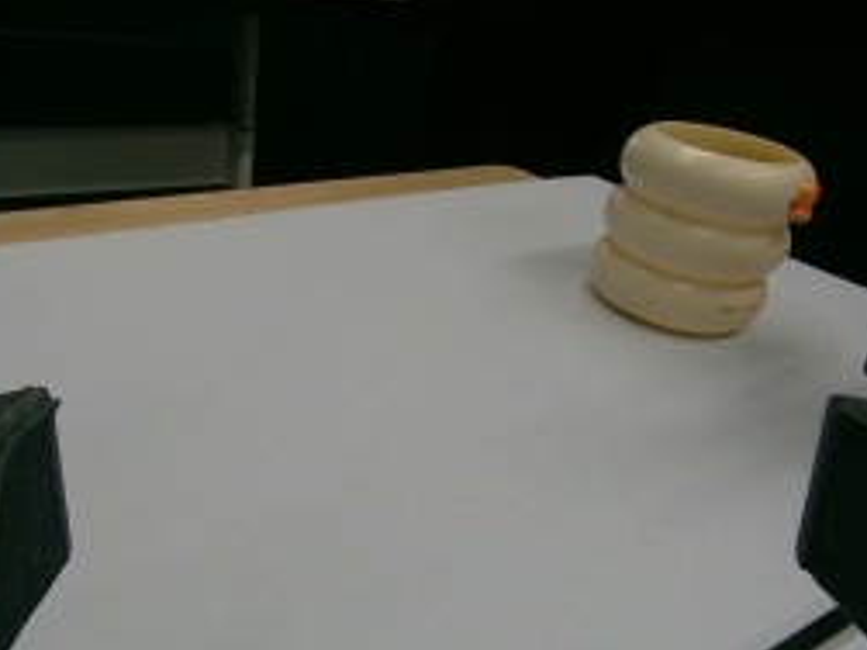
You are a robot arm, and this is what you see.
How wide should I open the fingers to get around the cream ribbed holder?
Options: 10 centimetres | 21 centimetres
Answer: 10 centimetres
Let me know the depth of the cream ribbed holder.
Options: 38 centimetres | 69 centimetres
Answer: 38 centimetres
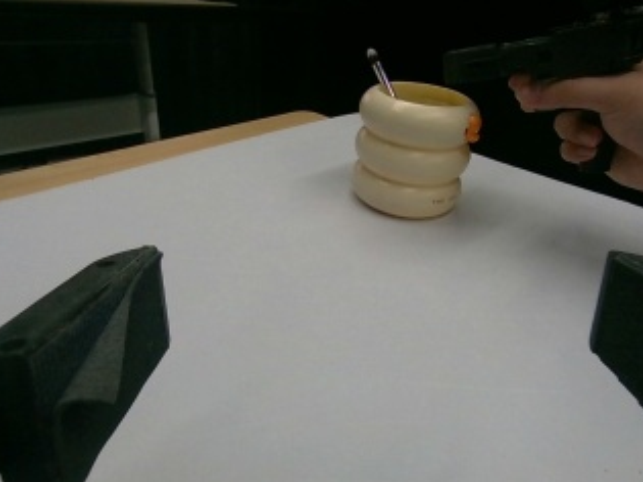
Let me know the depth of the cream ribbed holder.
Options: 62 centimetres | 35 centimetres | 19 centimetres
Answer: 35 centimetres
